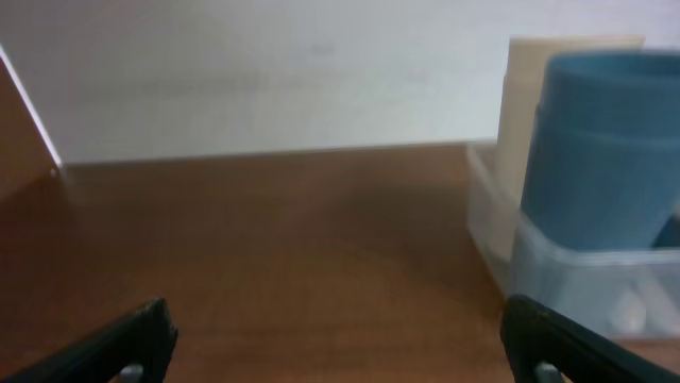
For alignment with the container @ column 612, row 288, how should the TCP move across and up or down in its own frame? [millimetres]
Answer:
179 right / 83 down
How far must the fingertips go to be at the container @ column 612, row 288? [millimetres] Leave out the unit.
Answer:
223
